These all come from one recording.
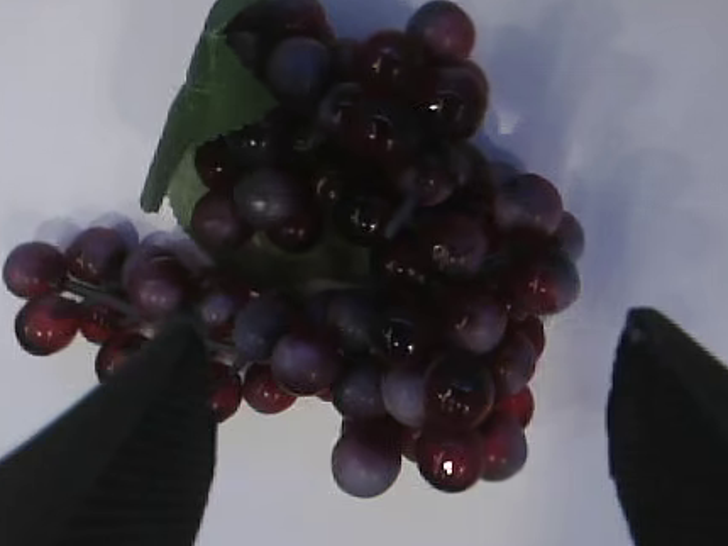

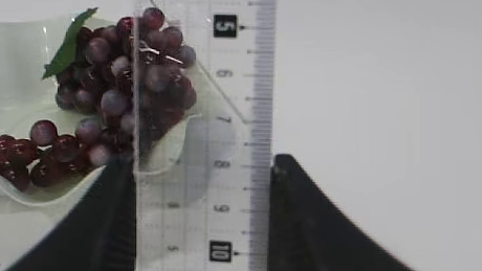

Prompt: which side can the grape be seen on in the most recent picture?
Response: left

